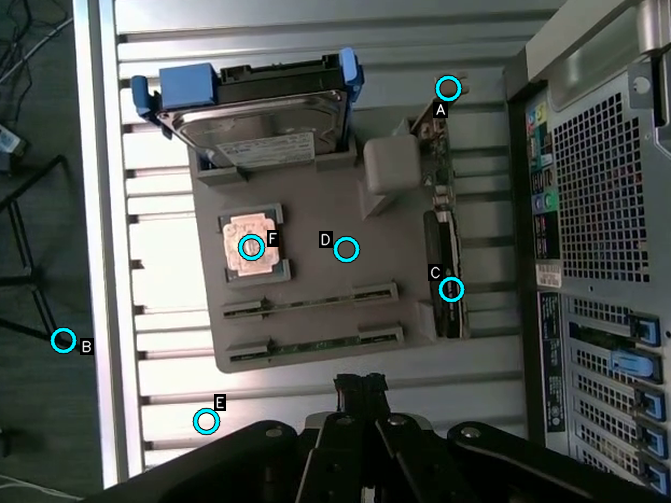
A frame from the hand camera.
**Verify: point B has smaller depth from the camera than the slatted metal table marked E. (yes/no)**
No

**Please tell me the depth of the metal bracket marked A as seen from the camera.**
0.247 metres

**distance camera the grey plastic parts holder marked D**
0.362 metres

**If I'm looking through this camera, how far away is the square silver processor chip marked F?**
0.348 metres

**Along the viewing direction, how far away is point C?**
0.290 metres

